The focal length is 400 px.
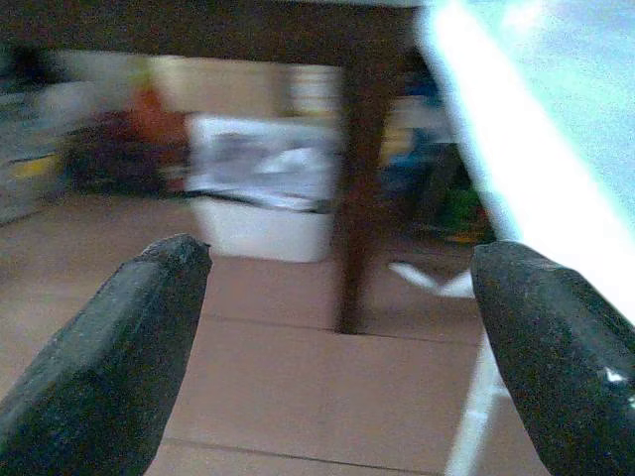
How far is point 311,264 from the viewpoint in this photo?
1.075 m

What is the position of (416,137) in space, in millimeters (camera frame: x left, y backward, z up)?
(-216, -872, 205)

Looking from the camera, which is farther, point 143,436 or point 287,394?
point 287,394

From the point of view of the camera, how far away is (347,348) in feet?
2.948

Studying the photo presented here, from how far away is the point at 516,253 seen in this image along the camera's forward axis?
0.287ft

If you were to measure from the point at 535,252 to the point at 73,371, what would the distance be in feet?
0.289

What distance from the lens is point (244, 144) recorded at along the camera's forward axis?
1010 mm

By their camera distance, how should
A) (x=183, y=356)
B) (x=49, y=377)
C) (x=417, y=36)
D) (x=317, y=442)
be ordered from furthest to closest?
(x=317, y=442), (x=417, y=36), (x=183, y=356), (x=49, y=377)

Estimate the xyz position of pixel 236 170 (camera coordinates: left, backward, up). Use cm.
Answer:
(18.8, -94.0, 14.4)

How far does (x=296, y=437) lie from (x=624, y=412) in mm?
809

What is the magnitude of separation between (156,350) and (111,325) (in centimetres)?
1.1

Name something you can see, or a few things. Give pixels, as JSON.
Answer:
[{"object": "dark table leg", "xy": [363, 189]}]

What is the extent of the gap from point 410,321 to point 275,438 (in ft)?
1.312

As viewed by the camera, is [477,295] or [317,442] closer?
[477,295]

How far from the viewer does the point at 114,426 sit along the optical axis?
60 millimetres

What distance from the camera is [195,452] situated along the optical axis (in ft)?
2.438

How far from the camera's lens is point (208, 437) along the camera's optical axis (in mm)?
763

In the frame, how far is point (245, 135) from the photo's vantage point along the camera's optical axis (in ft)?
3.413
